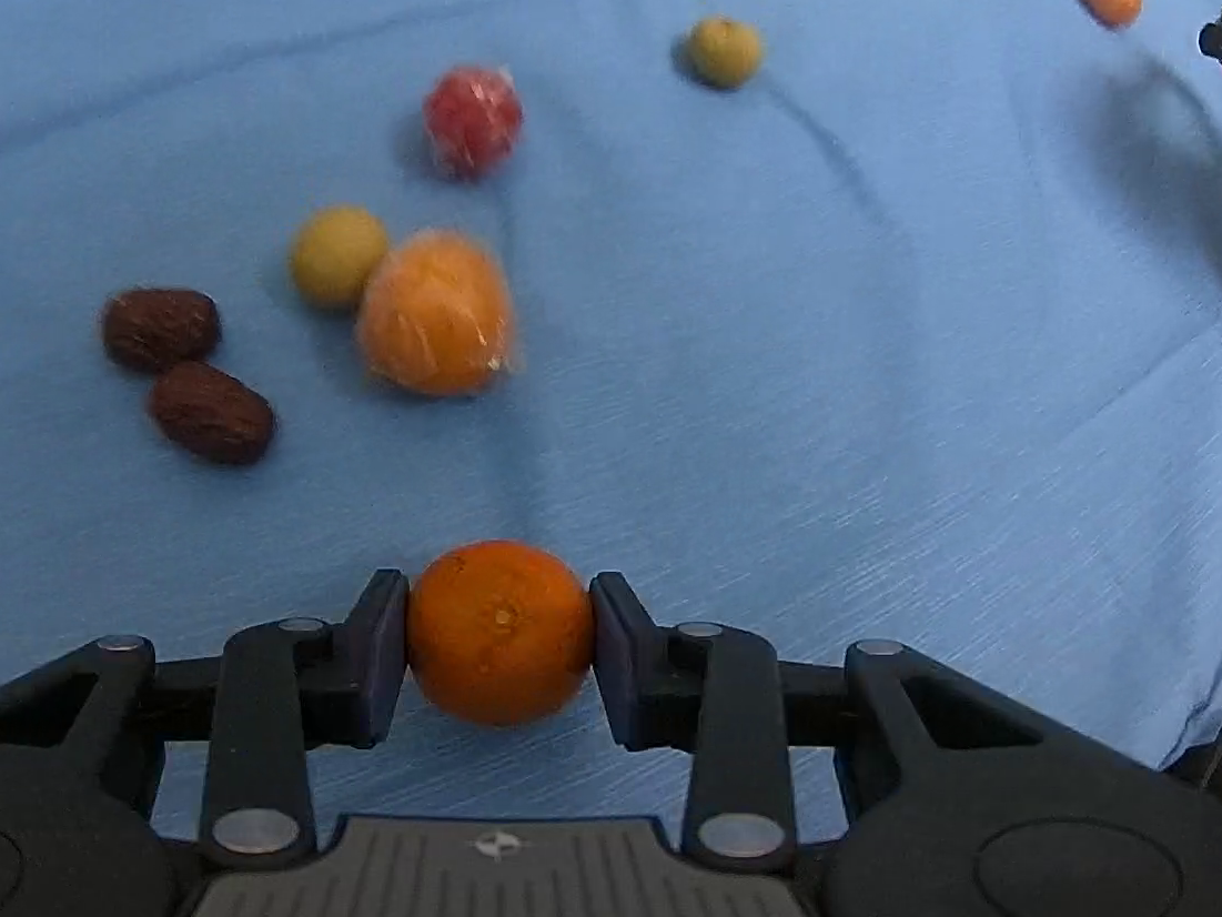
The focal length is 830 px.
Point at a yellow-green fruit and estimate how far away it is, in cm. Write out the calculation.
Position in the image: (337, 258)
Opposite edges: (308, 302), (362, 207)
Size in pixels = √((362 - 308)² + (302 - 207)²) = 109 px
Actual size ≈ 2.7 cm
Distance = focal length · actual size / size in pixels = 830 · 2.7 / 109 = 20.6 cm
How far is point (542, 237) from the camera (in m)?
0.217
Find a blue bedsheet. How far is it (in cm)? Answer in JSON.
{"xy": [862, 339], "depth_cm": 21.2}
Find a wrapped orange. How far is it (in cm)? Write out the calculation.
Position in the image: (435, 316)
Opposite edges: (356, 313), (512, 313)
Size in pixels = 512 - 356 = 156 px
Actual size ≈ 3.4 cm
Distance = focal length · actual size / size in pixels = 830 · 3.4 / 156 = 18.1 cm
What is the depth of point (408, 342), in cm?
17.3
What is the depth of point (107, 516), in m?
0.171
